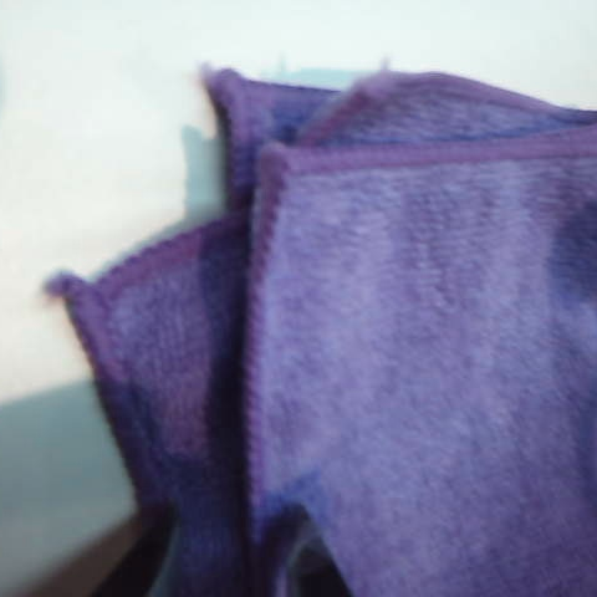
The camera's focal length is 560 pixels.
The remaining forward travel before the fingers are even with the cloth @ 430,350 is 2.0 in.
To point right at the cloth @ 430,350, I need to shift 1.7 in to the right and 0.1 in up.
